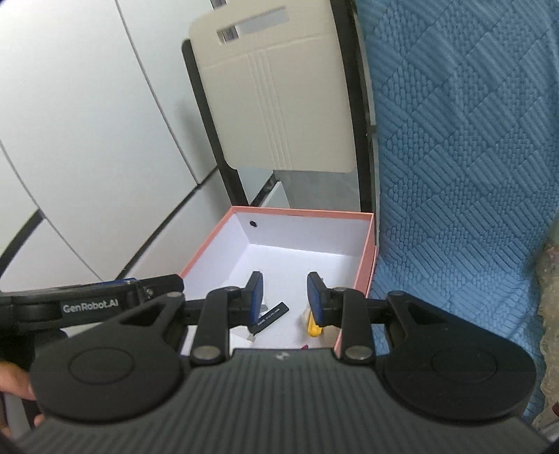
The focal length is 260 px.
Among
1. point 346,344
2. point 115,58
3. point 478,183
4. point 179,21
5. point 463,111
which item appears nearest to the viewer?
point 346,344

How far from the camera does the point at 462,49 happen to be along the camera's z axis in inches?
8.76

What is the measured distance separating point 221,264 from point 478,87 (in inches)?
22.71

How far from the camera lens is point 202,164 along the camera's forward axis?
2.235ft

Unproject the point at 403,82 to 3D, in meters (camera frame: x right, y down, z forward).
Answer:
(0.166, -0.193, 0.293)

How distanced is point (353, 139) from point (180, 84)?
47.7 centimetres

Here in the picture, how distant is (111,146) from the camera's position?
17.32 inches

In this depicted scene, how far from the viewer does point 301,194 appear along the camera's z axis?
3.655 feet

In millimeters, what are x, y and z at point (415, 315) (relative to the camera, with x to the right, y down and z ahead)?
(45, 32, 75)

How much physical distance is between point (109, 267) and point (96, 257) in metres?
0.04

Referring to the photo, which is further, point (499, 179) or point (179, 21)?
point (179, 21)

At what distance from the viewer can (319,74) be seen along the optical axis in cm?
34.7

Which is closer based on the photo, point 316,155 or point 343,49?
point 343,49

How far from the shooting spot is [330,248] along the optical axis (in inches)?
20.72

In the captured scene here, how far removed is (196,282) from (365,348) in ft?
1.52

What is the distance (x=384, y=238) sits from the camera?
456 mm

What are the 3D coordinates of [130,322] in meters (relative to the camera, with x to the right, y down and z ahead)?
(-0.050, 0.033, 0.068)

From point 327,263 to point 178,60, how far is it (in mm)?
629

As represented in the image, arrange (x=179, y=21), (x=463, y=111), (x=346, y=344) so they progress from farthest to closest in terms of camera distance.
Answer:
(x=179, y=21) → (x=463, y=111) → (x=346, y=344)

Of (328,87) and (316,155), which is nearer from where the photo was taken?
(328,87)

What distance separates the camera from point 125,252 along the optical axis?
0.50 meters

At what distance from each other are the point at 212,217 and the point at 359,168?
1.590 ft

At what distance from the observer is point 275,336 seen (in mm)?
429
